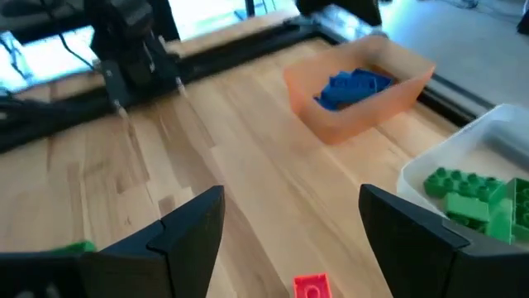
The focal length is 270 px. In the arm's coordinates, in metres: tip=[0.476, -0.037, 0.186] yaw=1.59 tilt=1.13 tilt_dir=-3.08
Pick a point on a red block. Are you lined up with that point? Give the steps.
Red block: at (311, 285)
Going straight down, the gripper lands: below the picture
Offset right in the picture ≈ 0.010 m
Offset up in the picture ≈ 0.017 m
Picture right, in the arm's axes = (cos(yaw), sin(yaw)) = (cos(1.59), sin(1.59)) = (-0.019, 1.000)
Picture up, in the arm's axes = (-sin(yaw), cos(yaw)) = (-1.000, -0.019)
Move = offset right * picture right + offset up * picture up = 0.010 * (-0.019, 1.000) + 0.017 * (-1.000, -0.019) = (-0.017, 0.010) m
New position = tip + move = (0.476, -0.037) + (-0.017, 0.010) = (0.459, -0.027) m
Distance to move = sqrt((-0.017)^2 + 0.010^2) = 0.01972 m
Lined up (within 0.02 m)? 0.01972 < 0.02, so yes
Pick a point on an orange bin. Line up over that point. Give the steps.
Orange bin: at (372, 54)
Going straight down, the gripper lands: below the picture
Offset right in the picture ≈ 0.151 m
Offset up in the picture ≈ 0.365 m
Picture right, in the arm's axes = (cos(yaw), sin(yaw)) = (cos(1.59), sin(1.59)) = (-0.019, 1.000)
Picture up, in the arm's axes = (-sin(yaw), cos(yaw)) = (-1.000, -0.019)
Move = offset right * picture right + offset up * picture up = 0.151 * (-0.019, 1.000) + 0.365 * (-1.000, -0.019) = (-0.368, 0.144) m
New position = tip + move = (0.476, -0.037) + (-0.368, 0.144) = (0.108, 0.107) m
Distance to move = sqrt((-0.368)^2 + 0.144^2) = 0.395 m
Lined up before moving (within 0.02 m)? 0.395 >= 0.02, so no
